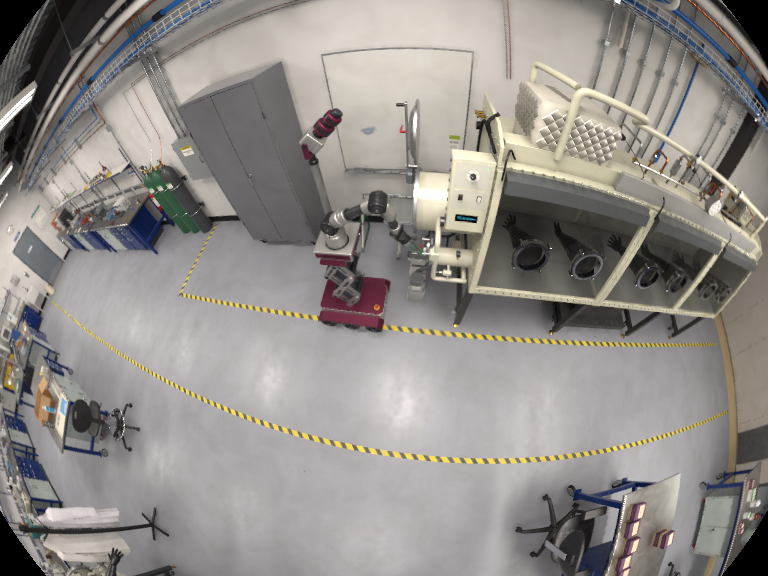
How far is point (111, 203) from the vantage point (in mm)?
3331

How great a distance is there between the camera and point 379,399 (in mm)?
2258

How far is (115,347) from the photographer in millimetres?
2668

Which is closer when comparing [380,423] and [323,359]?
[380,423]

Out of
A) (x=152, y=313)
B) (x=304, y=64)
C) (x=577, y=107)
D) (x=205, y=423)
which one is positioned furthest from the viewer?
(x=152, y=313)

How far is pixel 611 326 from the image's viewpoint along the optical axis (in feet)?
6.852

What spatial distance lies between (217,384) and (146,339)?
165.0 centimetres

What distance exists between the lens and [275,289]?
293.1cm

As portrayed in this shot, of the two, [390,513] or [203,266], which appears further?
[203,266]

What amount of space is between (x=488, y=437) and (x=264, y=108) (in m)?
3.284

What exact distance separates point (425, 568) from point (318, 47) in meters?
4.470

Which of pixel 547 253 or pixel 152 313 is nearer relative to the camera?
pixel 547 253

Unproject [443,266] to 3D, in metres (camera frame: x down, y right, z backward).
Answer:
(-0.238, 0.658, -2.904)

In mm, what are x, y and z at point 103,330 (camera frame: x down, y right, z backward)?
(762, -5026, -2844)

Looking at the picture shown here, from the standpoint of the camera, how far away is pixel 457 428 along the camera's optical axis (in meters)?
2.064

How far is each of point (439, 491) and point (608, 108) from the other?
3600 millimetres

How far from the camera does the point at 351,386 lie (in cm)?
233.6

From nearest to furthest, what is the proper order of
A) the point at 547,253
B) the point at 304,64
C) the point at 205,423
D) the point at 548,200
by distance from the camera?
the point at 548,200
the point at 547,253
the point at 304,64
the point at 205,423

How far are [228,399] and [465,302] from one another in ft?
8.273

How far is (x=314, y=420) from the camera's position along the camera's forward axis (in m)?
2.190

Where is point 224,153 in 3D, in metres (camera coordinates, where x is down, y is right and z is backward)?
(-1.246, -1.477, -1.953)

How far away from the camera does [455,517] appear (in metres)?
1.643

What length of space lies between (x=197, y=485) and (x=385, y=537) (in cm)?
201.5
